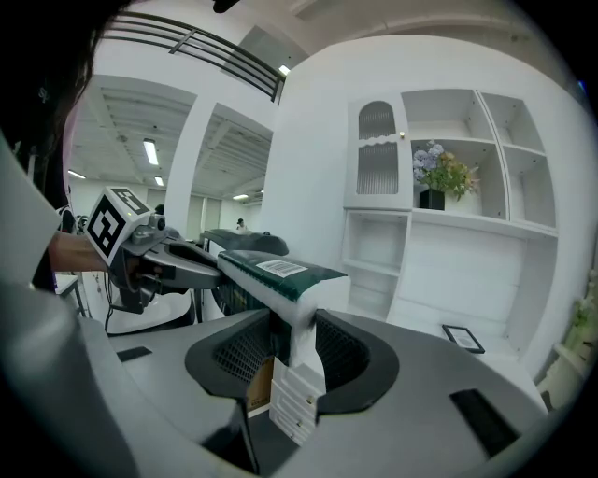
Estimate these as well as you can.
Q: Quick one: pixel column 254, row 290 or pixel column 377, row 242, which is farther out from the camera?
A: pixel column 377, row 242
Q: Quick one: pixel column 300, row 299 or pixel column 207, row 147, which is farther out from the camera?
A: pixel column 207, row 147
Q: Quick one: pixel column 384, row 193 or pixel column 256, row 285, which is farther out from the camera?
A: pixel column 384, row 193
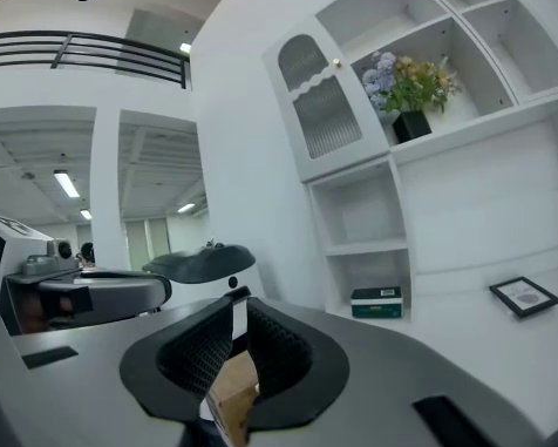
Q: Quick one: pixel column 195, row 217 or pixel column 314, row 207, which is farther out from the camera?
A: pixel column 195, row 217
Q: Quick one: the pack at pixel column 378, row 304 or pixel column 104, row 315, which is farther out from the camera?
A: the pack at pixel column 378, row 304
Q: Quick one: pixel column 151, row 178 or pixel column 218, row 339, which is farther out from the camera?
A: pixel column 151, row 178
